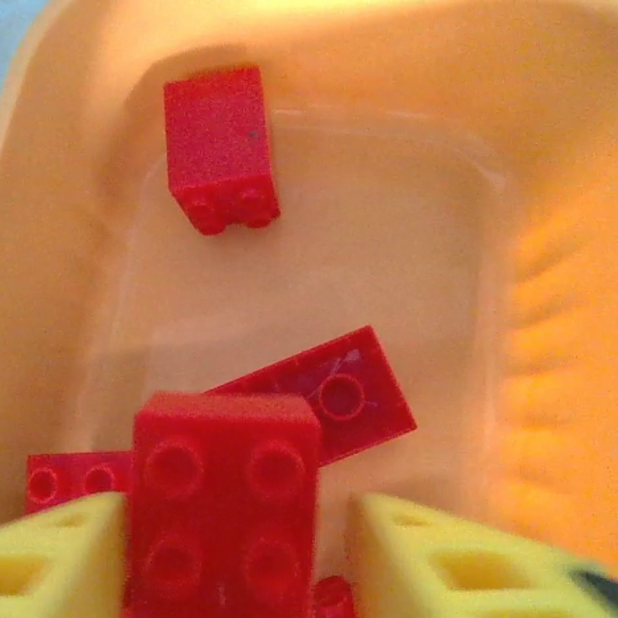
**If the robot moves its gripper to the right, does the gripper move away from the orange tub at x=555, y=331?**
Nope.

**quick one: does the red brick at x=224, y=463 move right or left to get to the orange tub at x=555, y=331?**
right

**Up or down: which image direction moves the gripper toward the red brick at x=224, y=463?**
up

